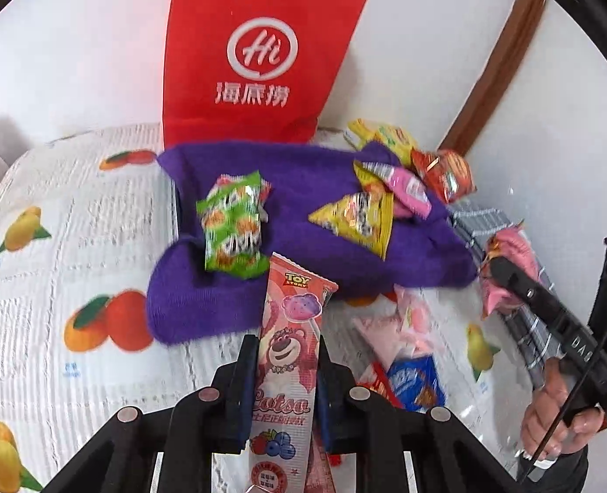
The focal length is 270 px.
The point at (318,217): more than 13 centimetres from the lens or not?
yep

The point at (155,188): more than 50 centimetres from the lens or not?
nope

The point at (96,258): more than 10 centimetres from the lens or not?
yep

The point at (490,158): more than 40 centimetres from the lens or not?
yep

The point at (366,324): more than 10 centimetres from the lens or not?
yep

